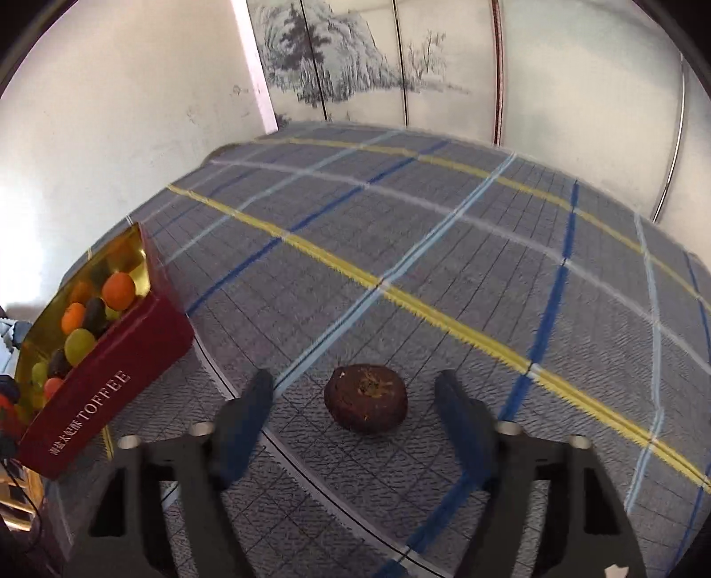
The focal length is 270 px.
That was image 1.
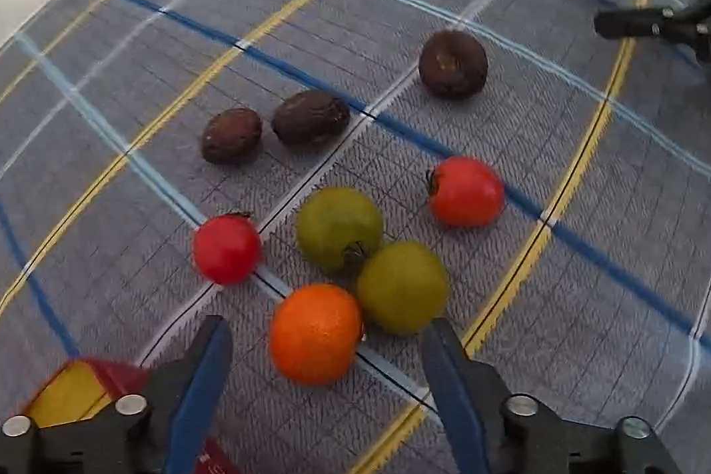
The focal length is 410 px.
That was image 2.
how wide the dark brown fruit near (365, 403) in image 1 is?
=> 3.5 centimetres or so.
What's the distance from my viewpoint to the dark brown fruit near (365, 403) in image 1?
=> I'd say 10.4 centimetres.
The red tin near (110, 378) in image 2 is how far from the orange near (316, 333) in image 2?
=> Estimated: 8.3 centimetres.
